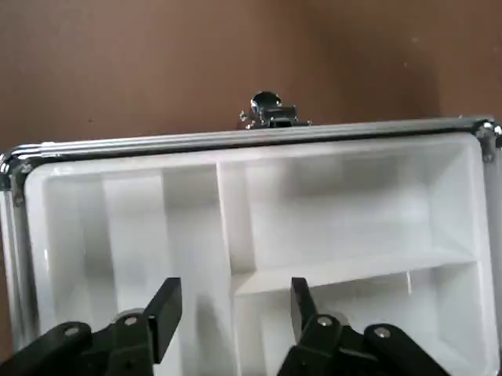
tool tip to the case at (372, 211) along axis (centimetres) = 4.5
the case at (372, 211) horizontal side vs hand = right
